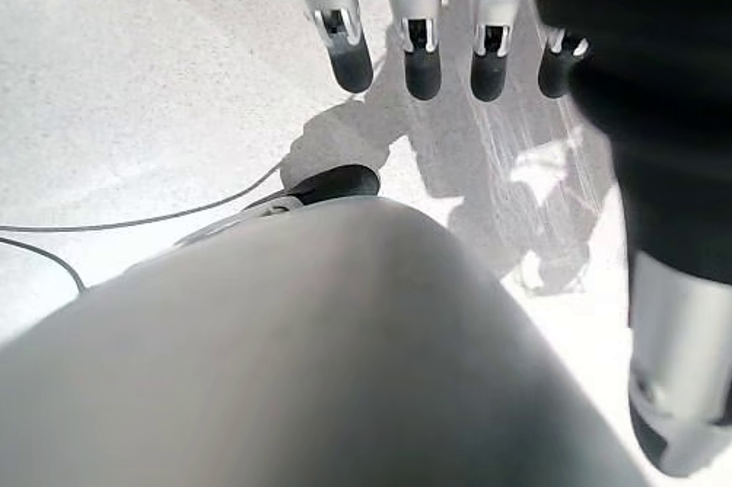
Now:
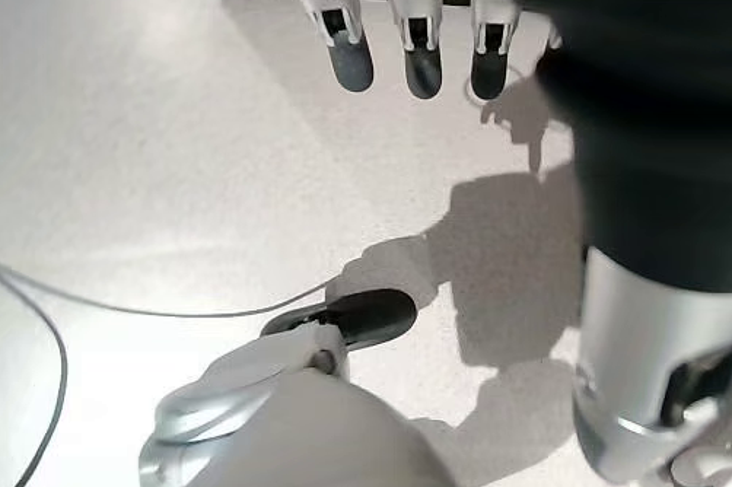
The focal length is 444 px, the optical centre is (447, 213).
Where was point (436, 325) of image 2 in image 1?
[400, 185]
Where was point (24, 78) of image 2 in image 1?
out of view
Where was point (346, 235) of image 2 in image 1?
[287, 127]
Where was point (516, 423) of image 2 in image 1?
[492, 254]
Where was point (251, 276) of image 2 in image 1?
[206, 189]
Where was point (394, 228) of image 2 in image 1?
[333, 109]
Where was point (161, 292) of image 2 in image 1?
[122, 225]
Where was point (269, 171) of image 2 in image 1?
[182, 79]
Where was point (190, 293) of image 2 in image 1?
[152, 220]
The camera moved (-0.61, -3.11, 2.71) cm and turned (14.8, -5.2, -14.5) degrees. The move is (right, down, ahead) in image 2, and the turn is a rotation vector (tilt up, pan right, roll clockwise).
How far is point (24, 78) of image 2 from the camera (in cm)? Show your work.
Same point in image 1: out of view, so can't triangulate
Estimated depth ≈ 57.9 cm
